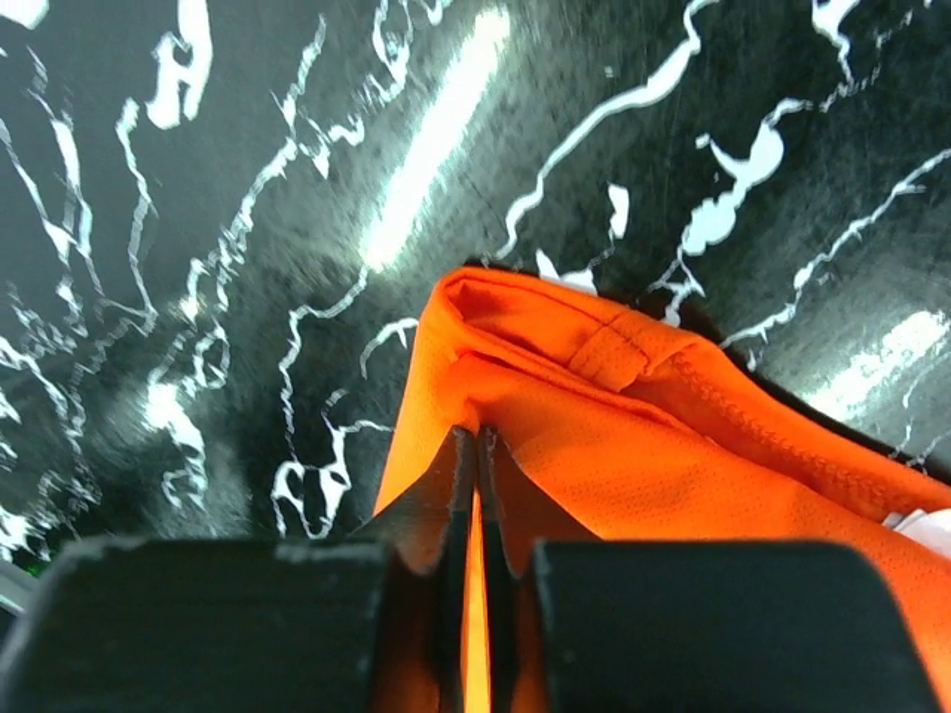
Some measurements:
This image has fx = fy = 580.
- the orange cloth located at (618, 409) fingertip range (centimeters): 3.7
